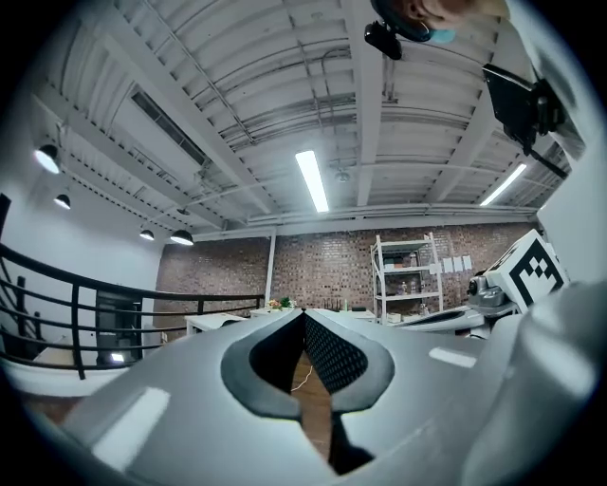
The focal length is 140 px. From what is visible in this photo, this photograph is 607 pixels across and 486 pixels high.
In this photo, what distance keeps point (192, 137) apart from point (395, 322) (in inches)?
147.30

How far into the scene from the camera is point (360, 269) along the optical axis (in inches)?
107.07

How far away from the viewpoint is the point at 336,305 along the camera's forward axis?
8.592ft

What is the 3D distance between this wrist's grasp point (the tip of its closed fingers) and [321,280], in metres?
2.871

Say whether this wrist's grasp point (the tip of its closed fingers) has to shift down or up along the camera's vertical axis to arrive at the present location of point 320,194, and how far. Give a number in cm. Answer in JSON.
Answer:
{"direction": "up", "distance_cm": 70.3}

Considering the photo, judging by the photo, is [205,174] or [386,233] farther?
[386,233]

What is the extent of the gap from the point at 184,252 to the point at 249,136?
16.380 feet

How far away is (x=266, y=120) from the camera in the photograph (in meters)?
1.408

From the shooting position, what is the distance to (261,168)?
221.3 cm

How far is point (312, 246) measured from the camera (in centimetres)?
315.7

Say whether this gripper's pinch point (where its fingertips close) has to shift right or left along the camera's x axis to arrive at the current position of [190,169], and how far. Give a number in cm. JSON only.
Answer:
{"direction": "left", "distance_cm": 169.4}

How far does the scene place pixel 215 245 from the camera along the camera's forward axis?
4.015 metres

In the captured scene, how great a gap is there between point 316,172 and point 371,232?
1981mm

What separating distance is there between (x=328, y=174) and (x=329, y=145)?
0.573 meters

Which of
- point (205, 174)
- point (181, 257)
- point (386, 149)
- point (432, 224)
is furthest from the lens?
point (181, 257)

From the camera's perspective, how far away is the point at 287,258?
321.8 centimetres

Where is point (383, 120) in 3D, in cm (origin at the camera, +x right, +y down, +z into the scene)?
(96.2, -146.6, 128.4)

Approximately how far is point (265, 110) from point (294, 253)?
264.6cm

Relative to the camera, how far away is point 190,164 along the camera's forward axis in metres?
1.591

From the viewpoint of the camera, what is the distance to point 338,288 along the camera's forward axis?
8.931 ft

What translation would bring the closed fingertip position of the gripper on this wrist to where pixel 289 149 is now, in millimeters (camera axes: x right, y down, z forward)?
(-209, -1378, 1740)

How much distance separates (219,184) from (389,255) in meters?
3.720

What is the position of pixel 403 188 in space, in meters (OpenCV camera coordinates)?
(1.979, -1.055, 2.415)

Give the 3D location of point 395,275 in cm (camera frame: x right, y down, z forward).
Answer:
(180.8, 67.2, 249.3)

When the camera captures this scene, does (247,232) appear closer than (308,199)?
No

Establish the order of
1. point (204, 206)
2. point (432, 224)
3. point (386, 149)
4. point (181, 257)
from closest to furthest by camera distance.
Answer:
1. point (386, 149)
2. point (432, 224)
3. point (204, 206)
4. point (181, 257)

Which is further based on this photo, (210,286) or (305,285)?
(210,286)
